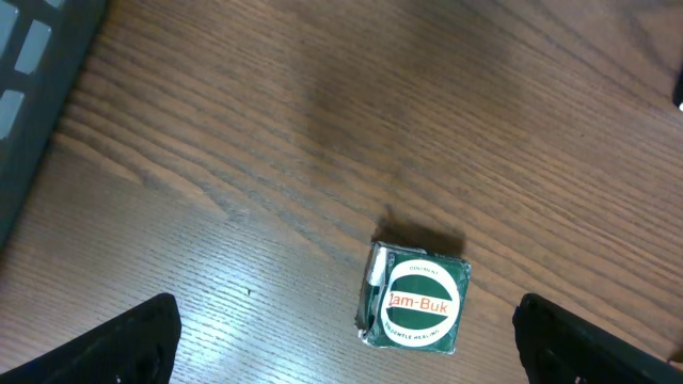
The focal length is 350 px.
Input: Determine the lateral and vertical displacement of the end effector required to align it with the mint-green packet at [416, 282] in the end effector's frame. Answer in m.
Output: 0.046 m right; 0.074 m down
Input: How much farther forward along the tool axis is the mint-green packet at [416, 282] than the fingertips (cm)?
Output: 10.0 cm
